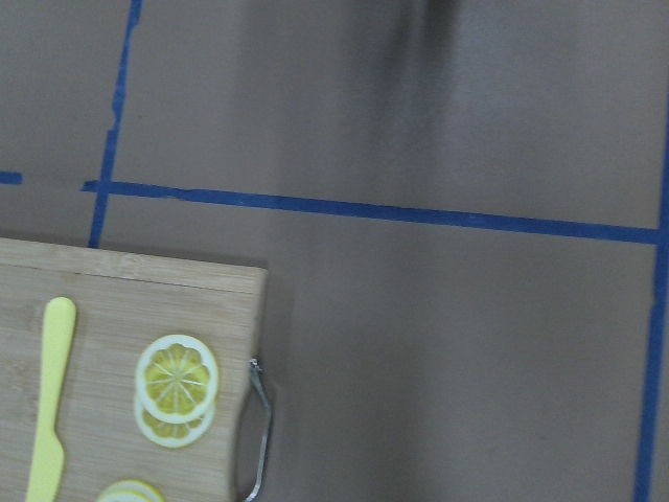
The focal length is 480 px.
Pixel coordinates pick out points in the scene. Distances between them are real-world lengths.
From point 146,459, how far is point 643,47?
443 millimetres

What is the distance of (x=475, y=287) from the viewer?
1.086 ft

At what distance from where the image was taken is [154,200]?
1.204 feet

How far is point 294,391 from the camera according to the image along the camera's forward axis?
13.39 inches

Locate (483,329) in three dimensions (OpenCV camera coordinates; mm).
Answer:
(100, 55, 328)

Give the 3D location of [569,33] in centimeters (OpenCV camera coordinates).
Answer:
(16.3, -15.1, 33.7)

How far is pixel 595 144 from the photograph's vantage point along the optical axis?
328 mm

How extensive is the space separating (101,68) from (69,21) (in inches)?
2.04

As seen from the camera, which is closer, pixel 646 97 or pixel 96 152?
pixel 646 97

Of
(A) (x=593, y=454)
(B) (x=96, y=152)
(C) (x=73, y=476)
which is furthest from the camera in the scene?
(B) (x=96, y=152)

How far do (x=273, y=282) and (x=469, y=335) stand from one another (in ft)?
0.47

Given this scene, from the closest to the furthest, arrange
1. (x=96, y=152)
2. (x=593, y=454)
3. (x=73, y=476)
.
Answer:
(x=593, y=454)
(x=73, y=476)
(x=96, y=152)

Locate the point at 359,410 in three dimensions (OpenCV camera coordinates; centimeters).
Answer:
(1.6, 11.1, 33.4)

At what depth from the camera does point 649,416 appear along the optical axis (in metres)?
0.31

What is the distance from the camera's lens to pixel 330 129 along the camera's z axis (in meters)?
0.35

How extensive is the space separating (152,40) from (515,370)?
36.5cm

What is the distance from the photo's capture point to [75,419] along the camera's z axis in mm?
341

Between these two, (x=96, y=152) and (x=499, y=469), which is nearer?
(x=499, y=469)

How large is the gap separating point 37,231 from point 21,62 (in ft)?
0.46

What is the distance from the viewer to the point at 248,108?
1.193 ft

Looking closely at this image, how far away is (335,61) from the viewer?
358mm

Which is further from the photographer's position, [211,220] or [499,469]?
[211,220]

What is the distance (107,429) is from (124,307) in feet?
0.28
